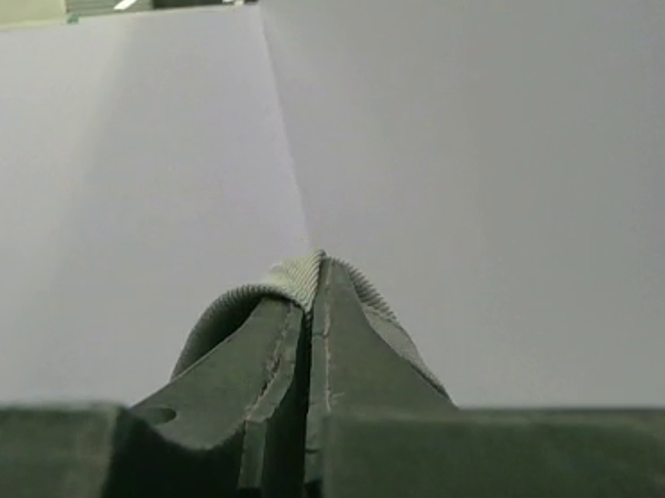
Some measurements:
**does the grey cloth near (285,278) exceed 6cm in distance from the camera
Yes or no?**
Yes

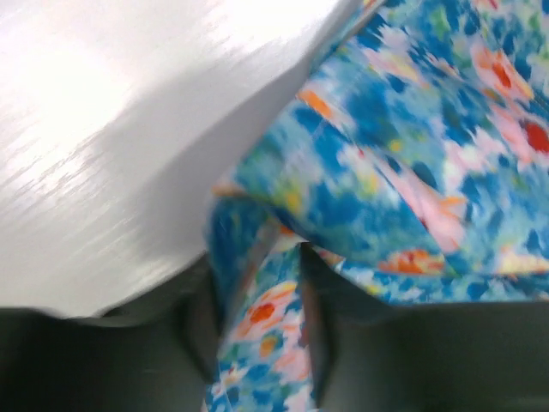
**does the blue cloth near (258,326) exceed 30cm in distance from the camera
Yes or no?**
No

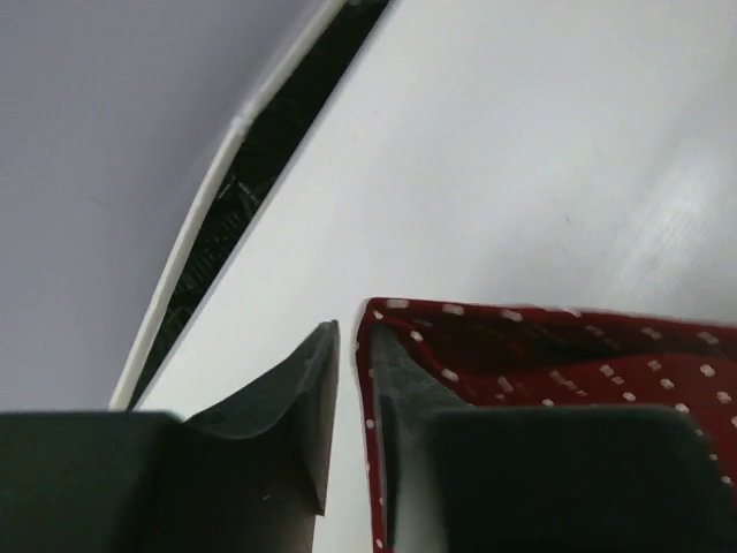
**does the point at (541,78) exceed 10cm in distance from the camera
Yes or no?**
Yes

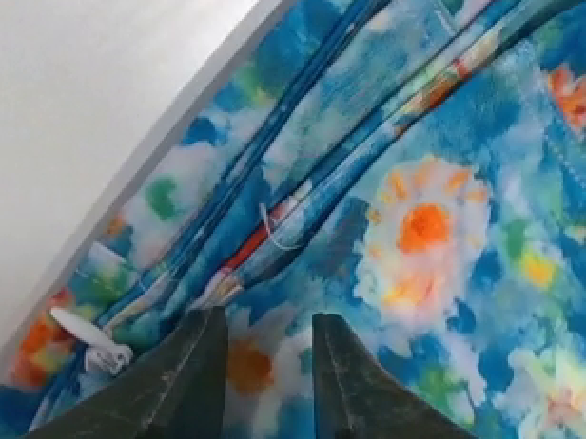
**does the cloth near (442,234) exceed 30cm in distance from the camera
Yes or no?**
No

